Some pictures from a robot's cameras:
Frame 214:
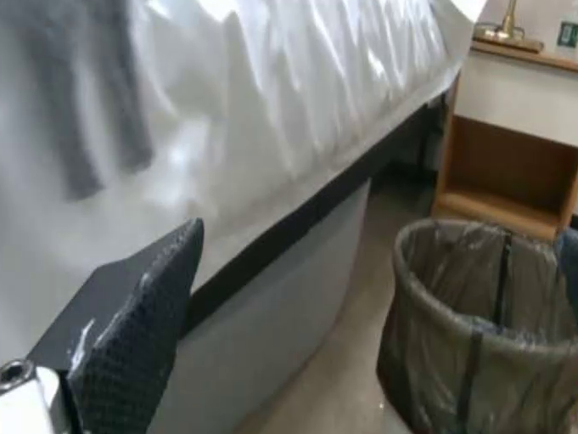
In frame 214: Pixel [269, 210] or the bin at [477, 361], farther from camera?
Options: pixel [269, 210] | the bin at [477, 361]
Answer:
pixel [269, 210]
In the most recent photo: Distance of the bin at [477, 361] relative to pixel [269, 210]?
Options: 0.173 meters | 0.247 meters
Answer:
0.247 meters
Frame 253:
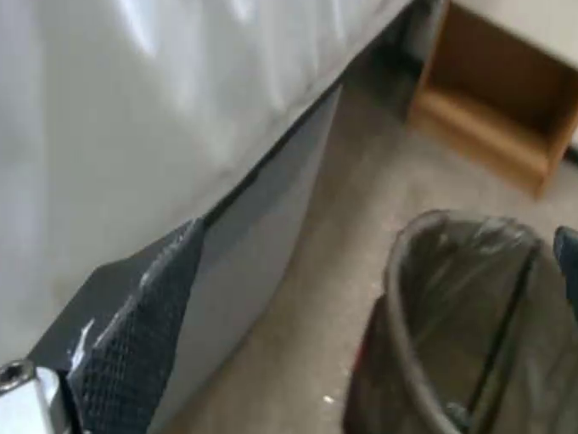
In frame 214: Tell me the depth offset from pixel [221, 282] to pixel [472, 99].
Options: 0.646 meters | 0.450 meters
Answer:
0.646 meters
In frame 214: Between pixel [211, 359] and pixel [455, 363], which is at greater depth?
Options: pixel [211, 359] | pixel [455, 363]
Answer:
pixel [211, 359]
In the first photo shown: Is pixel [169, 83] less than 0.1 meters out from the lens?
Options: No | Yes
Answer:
No
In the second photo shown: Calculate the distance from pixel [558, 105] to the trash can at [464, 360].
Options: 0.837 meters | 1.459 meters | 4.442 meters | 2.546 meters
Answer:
0.837 meters
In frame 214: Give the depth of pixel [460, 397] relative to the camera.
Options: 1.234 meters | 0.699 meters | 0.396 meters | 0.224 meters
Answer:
0.396 meters
